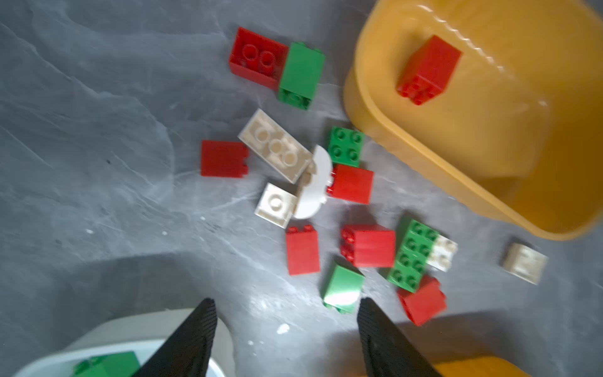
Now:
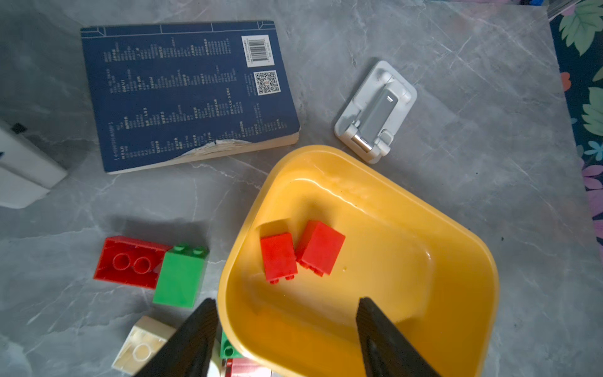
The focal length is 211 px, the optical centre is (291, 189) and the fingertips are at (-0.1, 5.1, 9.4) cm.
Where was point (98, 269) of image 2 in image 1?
[231, 55]
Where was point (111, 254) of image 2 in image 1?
[242, 43]
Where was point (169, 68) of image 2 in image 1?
out of view
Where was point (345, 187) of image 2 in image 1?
[463, 16]
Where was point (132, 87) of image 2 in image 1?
out of view
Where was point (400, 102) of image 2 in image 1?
out of view
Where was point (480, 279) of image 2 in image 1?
out of view
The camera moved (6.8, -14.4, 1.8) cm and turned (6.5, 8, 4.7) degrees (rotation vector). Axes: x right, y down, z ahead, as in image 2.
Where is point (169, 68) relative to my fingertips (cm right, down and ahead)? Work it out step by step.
Same point in image 1: out of view, so can't triangulate
Estimated depth ≈ 20.5 cm
Right of the camera ≈ -11.9 cm
Down from the camera ≈ -11.1 cm
Offset = (right, down, depth) − fingertips = (-11.9, -11.1, 20.5) − (-0.1, 5.1, 9.4) = (-11.8, -16.2, 11.1) cm
Between the fingers? no
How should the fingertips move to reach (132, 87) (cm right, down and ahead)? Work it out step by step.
Same point in image 1: out of view, so can't triangulate
Estimated depth ≈ 19.6 cm
Right of the camera ≈ -14.8 cm
Down from the camera ≈ -8.9 cm
Offset = (right, down, depth) − fingertips = (-14.8, -8.9, 19.6) − (-0.1, 5.1, 9.4) = (-14.7, -14.0, 10.2) cm
Between the fingers? no
